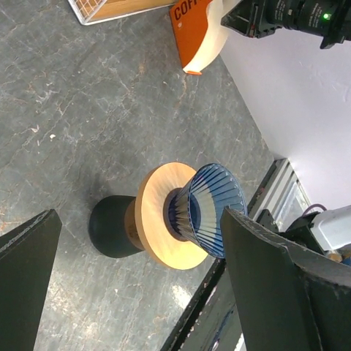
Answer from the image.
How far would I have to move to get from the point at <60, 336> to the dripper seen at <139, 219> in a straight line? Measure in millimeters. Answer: 193 mm
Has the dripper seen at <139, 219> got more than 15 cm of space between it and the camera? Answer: Yes
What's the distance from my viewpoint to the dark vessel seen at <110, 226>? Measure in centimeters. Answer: 40.4 cm
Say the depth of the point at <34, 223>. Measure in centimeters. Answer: 11.6 cm
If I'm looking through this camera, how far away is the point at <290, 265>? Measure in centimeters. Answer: 8.5 cm
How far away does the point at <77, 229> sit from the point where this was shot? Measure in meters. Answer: 0.419 m
